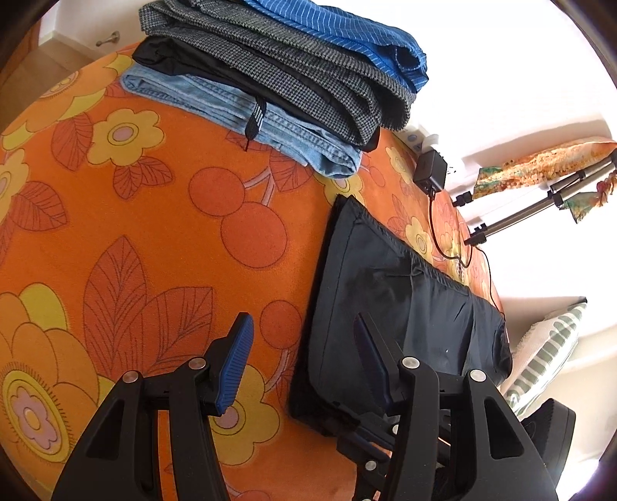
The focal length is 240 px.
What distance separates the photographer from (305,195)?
200mm

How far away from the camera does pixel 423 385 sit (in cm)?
6.2

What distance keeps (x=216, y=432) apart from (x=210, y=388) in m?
0.075

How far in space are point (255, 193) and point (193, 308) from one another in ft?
0.314

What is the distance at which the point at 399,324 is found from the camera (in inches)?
7.93

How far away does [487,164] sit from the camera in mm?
354

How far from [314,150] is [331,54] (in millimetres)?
87

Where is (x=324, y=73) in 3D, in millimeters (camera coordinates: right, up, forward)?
(15, 133, 134)

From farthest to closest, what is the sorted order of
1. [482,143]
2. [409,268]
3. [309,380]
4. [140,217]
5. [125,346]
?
[482,143], [409,268], [309,380], [140,217], [125,346]

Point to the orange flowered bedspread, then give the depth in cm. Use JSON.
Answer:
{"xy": [154, 239], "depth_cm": 12.5}

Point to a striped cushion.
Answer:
(547, 347)

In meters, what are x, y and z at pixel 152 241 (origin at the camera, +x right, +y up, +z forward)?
(-0.093, 0.009, 0.124)

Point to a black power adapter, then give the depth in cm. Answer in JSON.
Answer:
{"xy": [430, 169], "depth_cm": 31.3}

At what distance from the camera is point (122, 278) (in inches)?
4.24

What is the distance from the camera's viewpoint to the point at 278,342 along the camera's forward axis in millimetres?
150

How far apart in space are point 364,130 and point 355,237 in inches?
3.74

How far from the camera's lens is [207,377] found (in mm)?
73

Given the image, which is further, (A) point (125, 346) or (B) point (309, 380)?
(B) point (309, 380)

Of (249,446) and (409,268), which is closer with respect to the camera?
(249,446)

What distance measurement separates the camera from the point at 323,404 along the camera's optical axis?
5.32 inches
